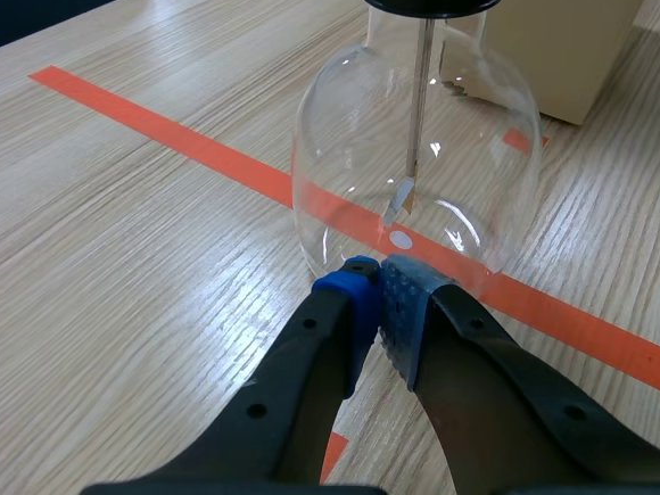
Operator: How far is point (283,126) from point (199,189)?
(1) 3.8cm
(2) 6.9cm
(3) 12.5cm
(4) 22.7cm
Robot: 2
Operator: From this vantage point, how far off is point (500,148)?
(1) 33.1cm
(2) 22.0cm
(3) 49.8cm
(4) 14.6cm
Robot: 4
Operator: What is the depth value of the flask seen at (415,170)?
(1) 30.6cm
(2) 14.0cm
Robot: 2
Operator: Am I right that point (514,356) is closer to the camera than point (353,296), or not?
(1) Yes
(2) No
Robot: 1
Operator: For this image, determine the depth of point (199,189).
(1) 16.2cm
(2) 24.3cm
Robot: 2
